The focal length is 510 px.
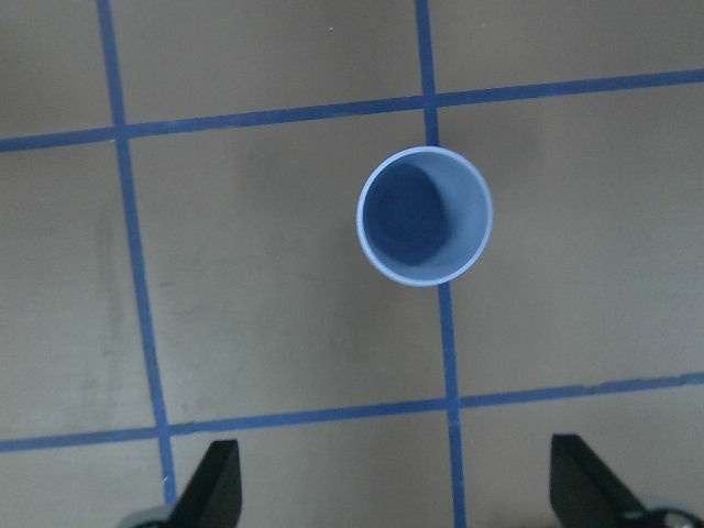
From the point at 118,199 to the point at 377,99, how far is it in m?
0.208

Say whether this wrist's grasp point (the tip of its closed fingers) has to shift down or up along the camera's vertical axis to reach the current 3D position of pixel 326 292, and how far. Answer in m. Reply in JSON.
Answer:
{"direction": "up", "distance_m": 0.038}

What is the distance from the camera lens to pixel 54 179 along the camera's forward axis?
0.381m

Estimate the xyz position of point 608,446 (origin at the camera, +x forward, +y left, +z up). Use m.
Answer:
(0.410, -0.206, -0.145)

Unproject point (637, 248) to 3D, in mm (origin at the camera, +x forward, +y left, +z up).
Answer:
(391, -218, 14)

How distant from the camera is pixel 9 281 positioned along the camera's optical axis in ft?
1.283

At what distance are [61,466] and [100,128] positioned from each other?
270mm

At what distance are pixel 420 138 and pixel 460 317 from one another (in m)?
0.140

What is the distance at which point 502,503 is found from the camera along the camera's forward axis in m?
0.416

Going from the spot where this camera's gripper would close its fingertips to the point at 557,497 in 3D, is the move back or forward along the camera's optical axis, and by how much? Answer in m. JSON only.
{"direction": "back", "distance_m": 0.019}

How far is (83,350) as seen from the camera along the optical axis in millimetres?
398

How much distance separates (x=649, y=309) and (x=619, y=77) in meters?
0.178

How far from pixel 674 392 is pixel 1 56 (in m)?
0.573

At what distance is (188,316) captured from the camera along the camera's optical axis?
395mm

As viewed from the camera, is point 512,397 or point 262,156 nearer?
point 262,156

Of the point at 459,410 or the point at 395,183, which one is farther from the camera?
the point at 459,410

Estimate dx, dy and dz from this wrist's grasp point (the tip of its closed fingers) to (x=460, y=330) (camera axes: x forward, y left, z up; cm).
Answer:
(23.8, -7.1, 0.7)

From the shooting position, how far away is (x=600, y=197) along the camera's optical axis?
386 millimetres

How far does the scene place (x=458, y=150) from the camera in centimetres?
38.1

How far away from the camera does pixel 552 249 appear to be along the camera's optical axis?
39.1cm

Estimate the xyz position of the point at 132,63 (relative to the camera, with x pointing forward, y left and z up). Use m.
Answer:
(0.371, 0.161, 0.147)

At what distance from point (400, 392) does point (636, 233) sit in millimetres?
218

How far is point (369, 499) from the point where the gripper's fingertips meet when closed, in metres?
0.287

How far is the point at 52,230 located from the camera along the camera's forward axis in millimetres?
386
